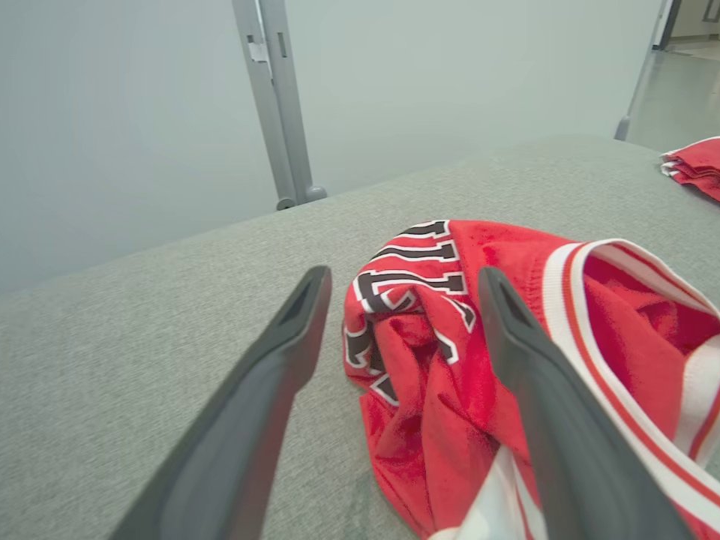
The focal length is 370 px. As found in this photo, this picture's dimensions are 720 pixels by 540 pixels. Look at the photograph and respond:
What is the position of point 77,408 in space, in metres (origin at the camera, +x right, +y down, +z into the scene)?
(-0.142, 0.070, 0.193)

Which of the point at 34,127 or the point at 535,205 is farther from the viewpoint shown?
the point at 34,127

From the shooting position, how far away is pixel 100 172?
1.570ft

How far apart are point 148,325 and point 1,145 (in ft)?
1.215

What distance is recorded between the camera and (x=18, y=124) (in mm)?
414

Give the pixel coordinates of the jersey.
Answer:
(588,331)

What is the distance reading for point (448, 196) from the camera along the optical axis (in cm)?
35.2

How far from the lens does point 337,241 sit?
0.292 metres

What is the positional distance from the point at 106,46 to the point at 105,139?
0.106 metres

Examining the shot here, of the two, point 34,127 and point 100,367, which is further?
point 34,127

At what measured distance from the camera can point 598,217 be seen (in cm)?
31.6

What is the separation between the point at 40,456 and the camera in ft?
0.577

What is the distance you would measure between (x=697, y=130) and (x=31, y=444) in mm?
2445

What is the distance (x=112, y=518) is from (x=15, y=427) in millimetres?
80

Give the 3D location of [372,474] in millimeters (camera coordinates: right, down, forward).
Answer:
(6, 89, 160)

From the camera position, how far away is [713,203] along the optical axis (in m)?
0.329

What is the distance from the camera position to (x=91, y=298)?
0.256m

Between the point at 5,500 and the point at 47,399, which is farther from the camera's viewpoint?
the point at 47,399
